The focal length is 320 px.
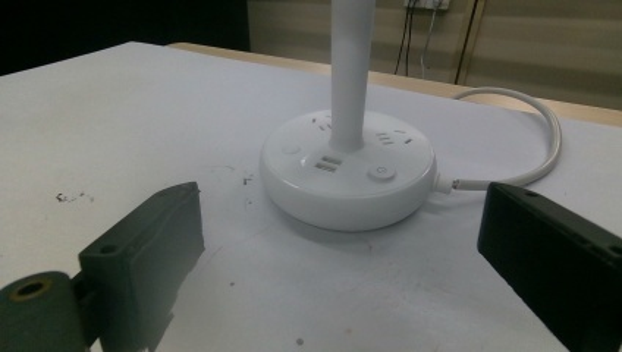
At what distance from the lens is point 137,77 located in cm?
42.3

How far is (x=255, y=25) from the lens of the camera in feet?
5.197

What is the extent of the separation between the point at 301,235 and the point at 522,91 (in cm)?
137.9

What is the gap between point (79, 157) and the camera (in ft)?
0.868

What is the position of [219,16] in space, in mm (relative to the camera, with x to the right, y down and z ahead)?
(-328, -582, 1151)

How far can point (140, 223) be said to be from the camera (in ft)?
0.228

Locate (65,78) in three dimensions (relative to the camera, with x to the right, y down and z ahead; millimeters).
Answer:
(-329, -132, 424)

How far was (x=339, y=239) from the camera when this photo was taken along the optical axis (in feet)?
0.604

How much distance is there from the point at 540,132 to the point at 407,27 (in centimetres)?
117.8

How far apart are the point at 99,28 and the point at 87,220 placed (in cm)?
87.3

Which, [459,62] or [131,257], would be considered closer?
[131,257]

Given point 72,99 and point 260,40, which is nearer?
point 72,99

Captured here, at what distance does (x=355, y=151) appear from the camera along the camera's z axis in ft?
0.672

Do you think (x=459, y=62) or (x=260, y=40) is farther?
(x=260, y=40)

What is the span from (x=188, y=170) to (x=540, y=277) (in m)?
0.228

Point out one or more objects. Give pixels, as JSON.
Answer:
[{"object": "white cable", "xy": [556, 138]}]

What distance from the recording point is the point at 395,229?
18.9cm

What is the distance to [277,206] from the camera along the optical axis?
0.687 feet
